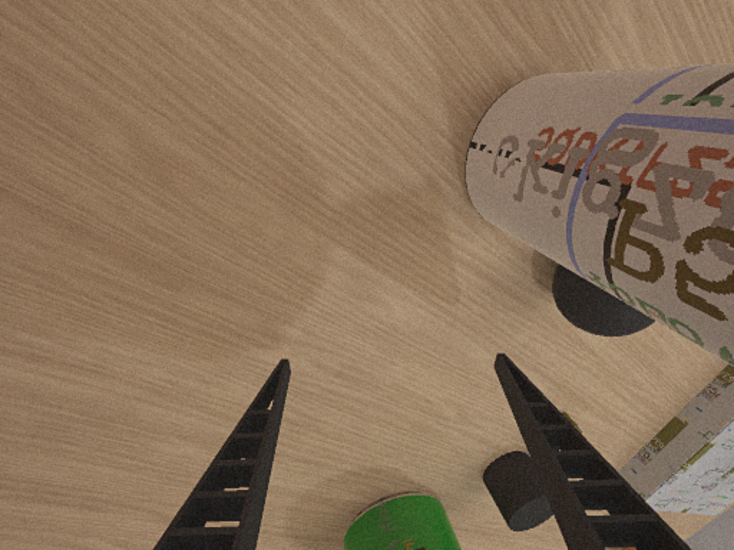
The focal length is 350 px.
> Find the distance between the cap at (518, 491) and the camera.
Approx. 0.202 m
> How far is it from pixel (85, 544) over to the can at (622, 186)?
Approx. 0.252 m
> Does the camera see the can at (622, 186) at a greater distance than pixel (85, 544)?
Nope
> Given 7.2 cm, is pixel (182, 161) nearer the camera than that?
Nope
